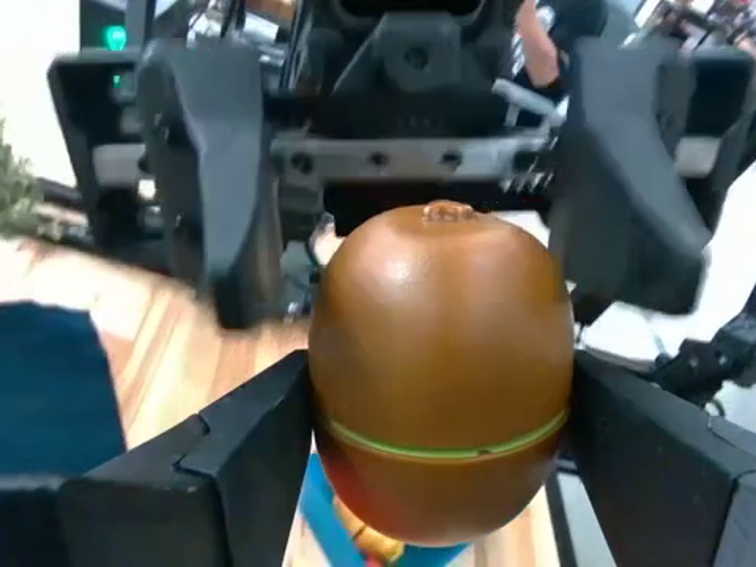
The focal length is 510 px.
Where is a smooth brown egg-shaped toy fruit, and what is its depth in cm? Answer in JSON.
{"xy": [440, 331], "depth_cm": 8.0}
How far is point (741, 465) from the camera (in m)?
0.061
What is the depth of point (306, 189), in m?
0.150
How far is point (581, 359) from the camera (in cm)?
10.0
